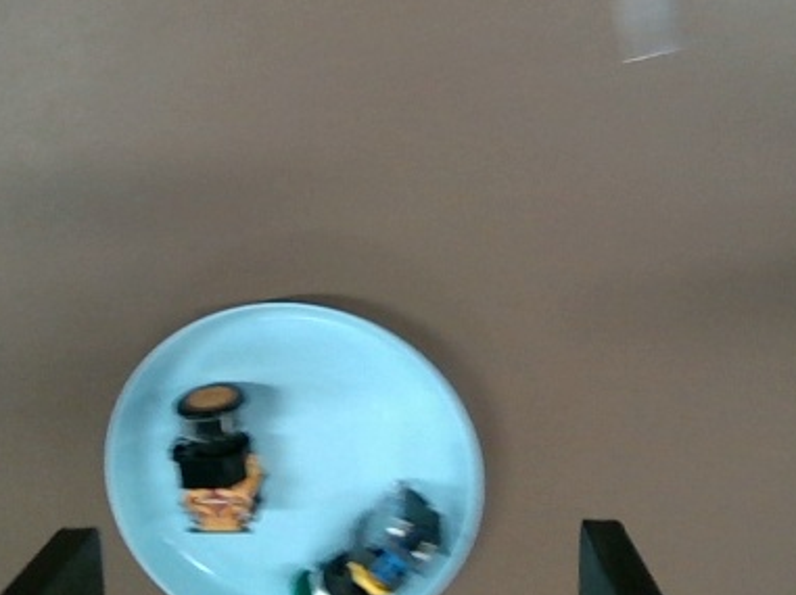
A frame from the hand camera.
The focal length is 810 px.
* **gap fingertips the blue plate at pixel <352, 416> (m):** 0.243
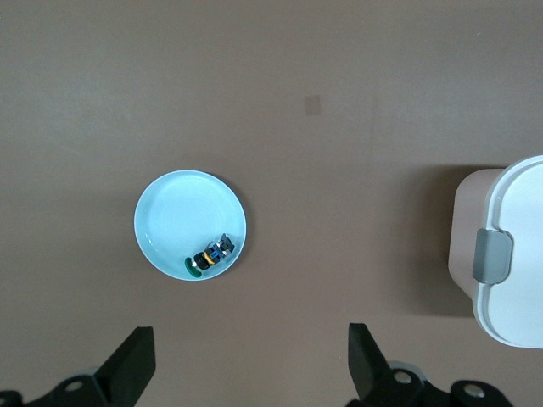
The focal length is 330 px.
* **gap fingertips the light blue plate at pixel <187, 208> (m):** 0.407
